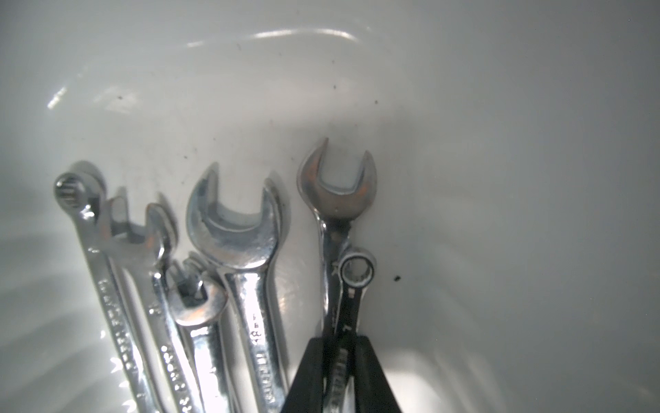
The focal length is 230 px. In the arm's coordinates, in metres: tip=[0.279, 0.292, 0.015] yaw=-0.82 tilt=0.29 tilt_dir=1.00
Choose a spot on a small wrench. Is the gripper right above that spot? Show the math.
Small wrench: pixel (198, 319)
Where the gripper would land: (333, 345)
Gap right in the image ≈ -0.054 m
Gap up in the image ≈ 0.011 m
Image right, in the arm's axes = (cos(yaw), sin(yaw)) = (cos(-0.82), sin(-0.82)) = (0.682, -0.731)
Image up, in the arm's axes = (-sin(yaw), cos(yaw)) = (0.731, 0.682)
Move = gap right × image right + gap up × image up = -0.054 × (0.682, -0.731) + 0.011 × (0.731, 0.682) = (-0.029, 0.047) m
Target = tip + move = (0.279, 0.292) + (-0.029, 0.047) = (0.250, 0.339) m
Distance to move = √((-0.029)² + 0.047²) = 0.055 m
Lined up (within 0.02 m)? 0.055 ≥ 0.02, so no
